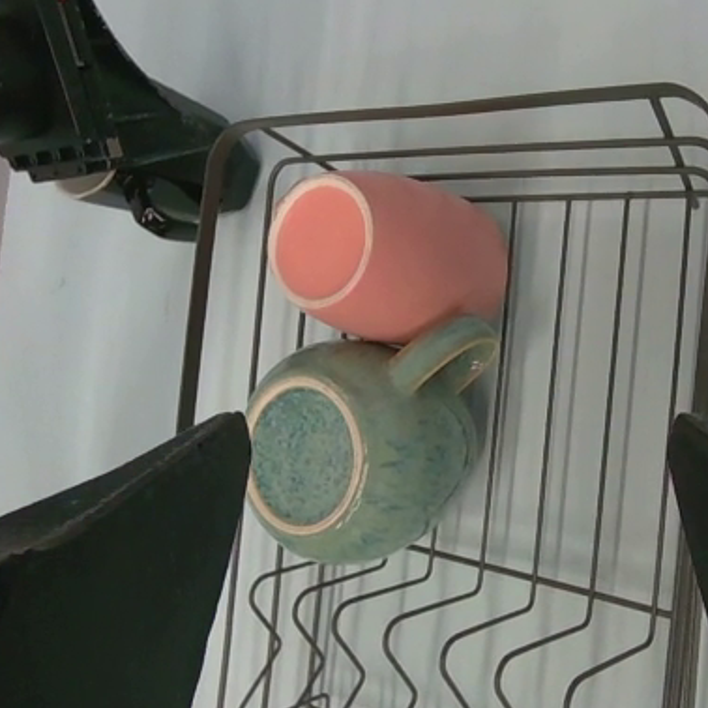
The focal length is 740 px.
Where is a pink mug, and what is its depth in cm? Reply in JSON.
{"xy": [390, 255], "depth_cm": 30.0}
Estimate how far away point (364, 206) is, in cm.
29.6
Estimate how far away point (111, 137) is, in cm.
37.7
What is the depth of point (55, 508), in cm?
9.5
